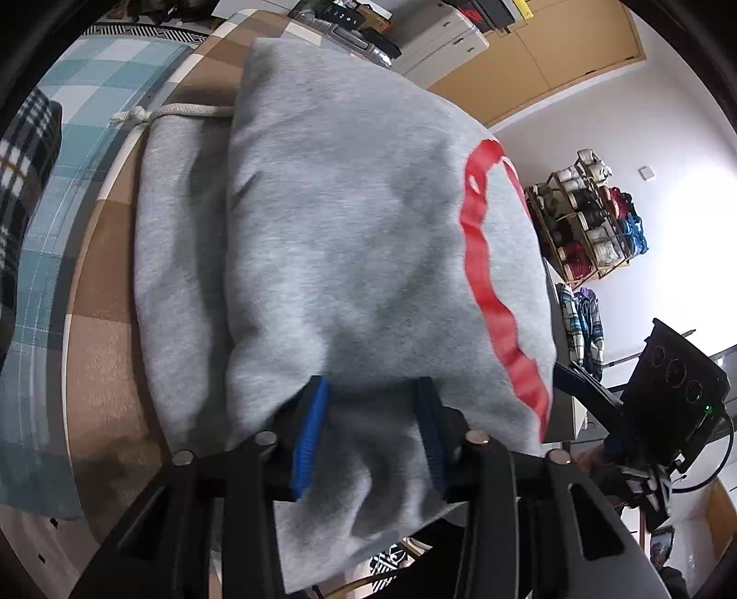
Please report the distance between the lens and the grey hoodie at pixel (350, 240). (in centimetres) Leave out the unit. 10.7
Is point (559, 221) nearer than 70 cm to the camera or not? No.
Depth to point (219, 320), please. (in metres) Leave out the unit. 0.108
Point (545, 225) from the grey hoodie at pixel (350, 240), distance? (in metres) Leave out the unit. 1.543
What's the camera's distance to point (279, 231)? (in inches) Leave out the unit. 3.9
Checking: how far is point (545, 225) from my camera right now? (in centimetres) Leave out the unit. 124.7
